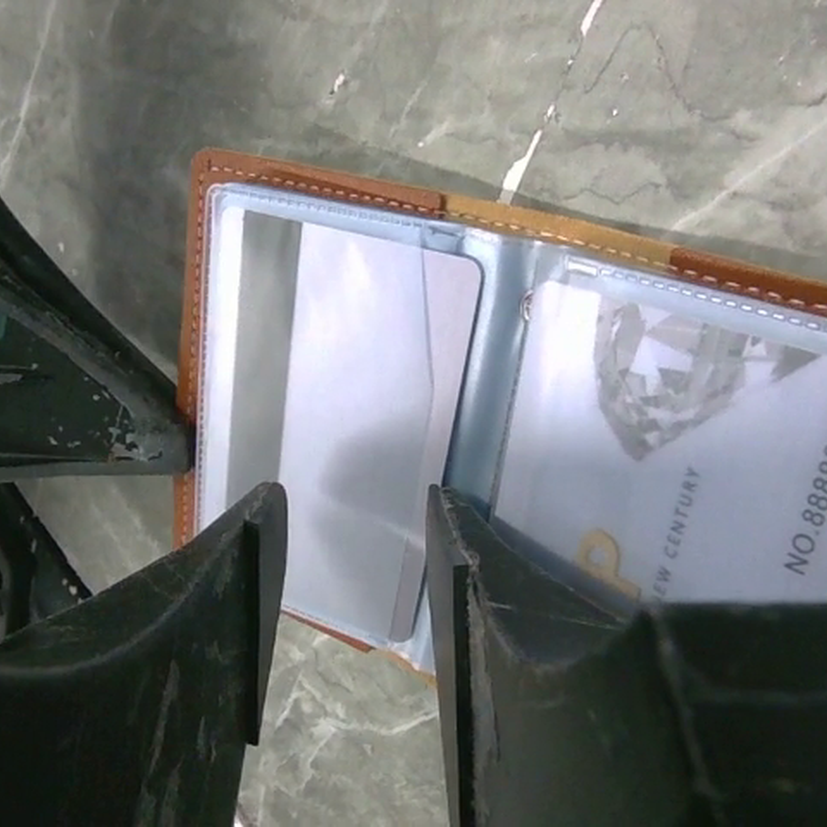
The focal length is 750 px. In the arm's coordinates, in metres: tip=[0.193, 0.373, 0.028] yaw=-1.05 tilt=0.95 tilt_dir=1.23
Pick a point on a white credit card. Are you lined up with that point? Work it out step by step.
White credit card: pixel (702, 438)
Spot straight below the gripper: (374, 497)
Error right in the picture ≈ 0.062 m
Error up in the picture ≈ 0.022 m
Picture right, in the arm's axes = (cos(yaw), sin(yaw)) = (cos(-1.05), sin(-1.05)) = (0.498, -0.867)
Picture up, in the arm's axes = (-sin(yaw), cos(yaw)) = (0.867, 0.498)
Move = error right × picture right + error up × picture up = 0.062 × (0.498, -0.867) + 0.022 × (0.867, 0.498) = (0.050, -0.043) m
New position = tip + move = (0.193, 0.373) + (0.050, -0.043) = (0.243, 0.330) m
Distance to move = √(0.050² + (-0.043)²) = 0.066 m
Lined up (within 0.02 m)? 0.066 ≥ 0.02, so no
